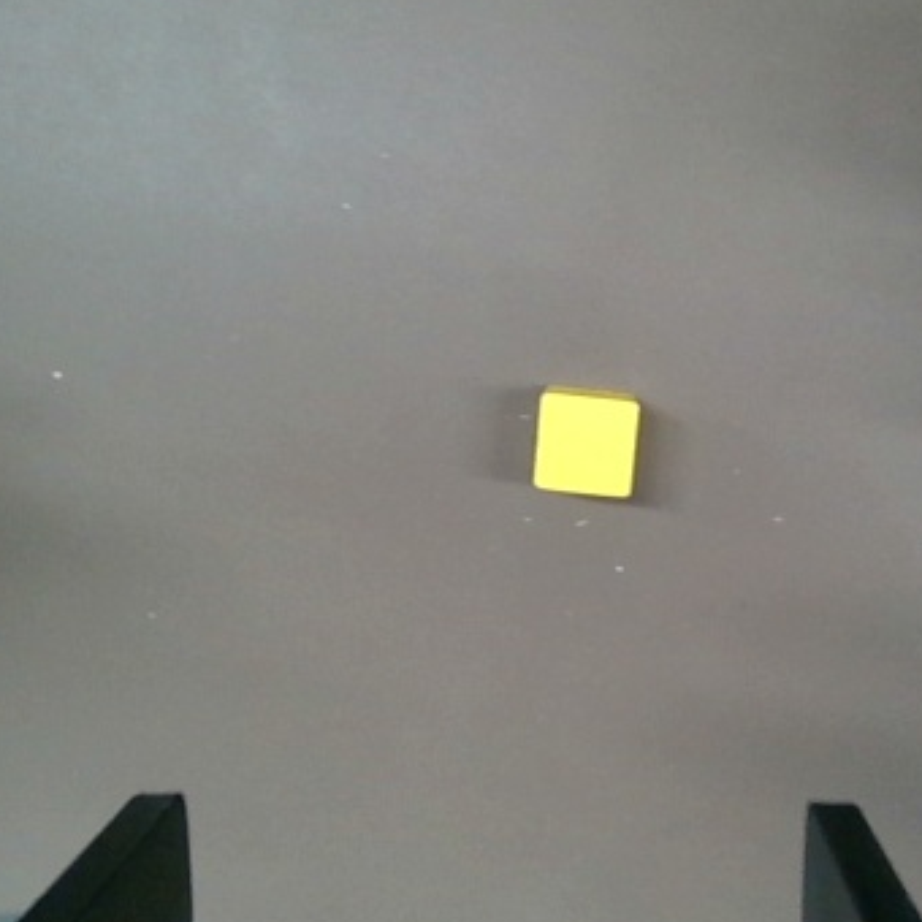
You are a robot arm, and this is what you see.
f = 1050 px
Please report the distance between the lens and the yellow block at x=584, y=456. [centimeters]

The camera is 54.2 centimeters from the yellow block at x=584, y=456.

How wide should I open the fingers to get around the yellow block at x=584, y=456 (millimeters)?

Somewhere near 50 millimeters.

